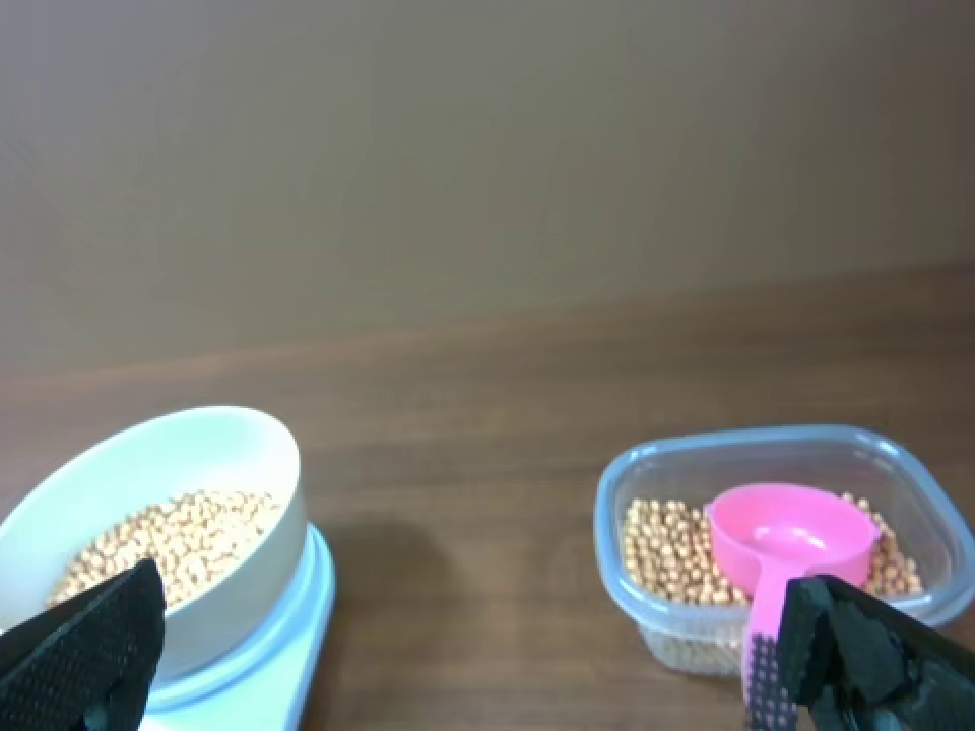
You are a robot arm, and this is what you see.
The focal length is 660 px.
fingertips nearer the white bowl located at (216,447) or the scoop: the scoop
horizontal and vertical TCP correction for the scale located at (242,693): left: 0.124 m, down: 0.221 m
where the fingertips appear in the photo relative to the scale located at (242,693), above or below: above
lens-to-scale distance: 0.334 m
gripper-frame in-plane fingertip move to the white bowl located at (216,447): left: 0.174 m, down: 0.153 m
